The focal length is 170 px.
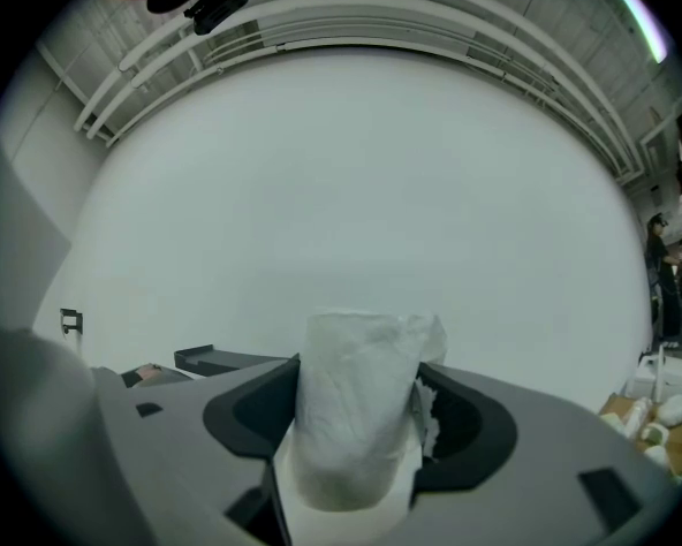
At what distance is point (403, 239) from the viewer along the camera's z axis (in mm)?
285

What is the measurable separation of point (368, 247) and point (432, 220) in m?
0.136

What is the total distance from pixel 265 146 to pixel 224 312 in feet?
1.261

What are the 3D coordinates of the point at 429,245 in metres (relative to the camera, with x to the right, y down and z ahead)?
(0.154, -0.048, 0.280)

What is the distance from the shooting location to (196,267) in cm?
29.4

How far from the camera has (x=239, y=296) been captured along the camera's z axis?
0.908 ft

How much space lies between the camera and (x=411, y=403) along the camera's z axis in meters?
0.086

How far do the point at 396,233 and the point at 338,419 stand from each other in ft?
0.903

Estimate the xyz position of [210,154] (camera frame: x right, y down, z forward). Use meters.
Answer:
(-0.364, -0.324, 0.367)

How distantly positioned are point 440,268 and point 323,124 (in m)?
0.431

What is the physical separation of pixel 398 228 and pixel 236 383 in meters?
0.297

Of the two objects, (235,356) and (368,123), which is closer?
(235,356)

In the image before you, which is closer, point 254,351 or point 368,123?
point 254,351

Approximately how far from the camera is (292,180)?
32.5 cm

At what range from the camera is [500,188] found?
29.7cm

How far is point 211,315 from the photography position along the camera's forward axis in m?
0.272

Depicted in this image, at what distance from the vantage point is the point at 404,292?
265mm

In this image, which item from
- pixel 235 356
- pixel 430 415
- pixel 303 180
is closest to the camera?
pixel 430 415

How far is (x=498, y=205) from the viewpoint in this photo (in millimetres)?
290

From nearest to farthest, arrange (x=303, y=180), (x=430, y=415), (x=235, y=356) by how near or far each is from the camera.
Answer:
(x=430, y=415)
(x=235, y=356)
(x=303, y=180)

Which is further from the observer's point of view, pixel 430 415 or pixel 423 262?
pixel 423 262

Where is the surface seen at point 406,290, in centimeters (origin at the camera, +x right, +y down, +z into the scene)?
(10.4, 2.9, 26.5)

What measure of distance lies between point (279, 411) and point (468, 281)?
327mm
